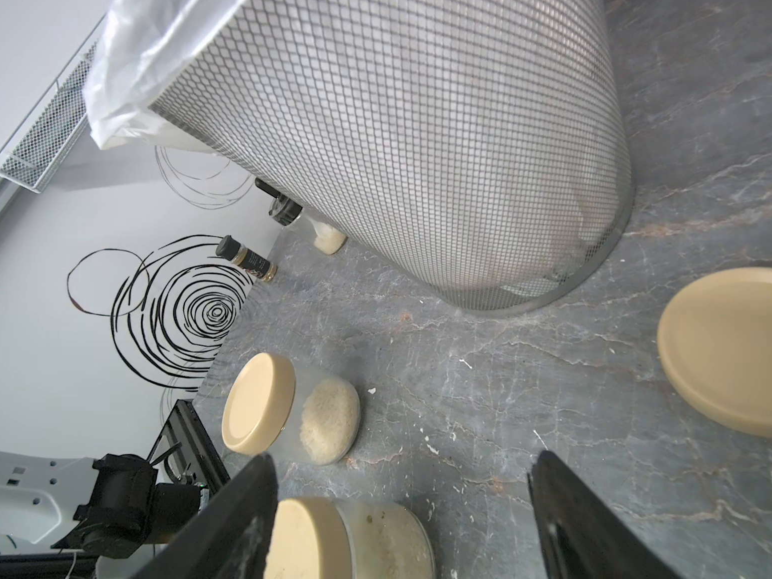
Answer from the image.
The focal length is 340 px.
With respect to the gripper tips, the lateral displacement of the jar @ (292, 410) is 101 millimetres to the left.
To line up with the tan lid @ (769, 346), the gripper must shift right.
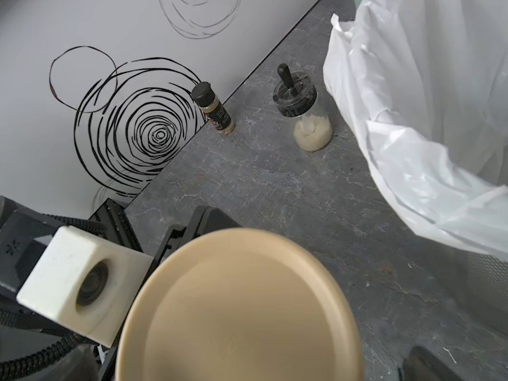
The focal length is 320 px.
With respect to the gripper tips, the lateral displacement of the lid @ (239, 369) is 4 millimetres to the left.
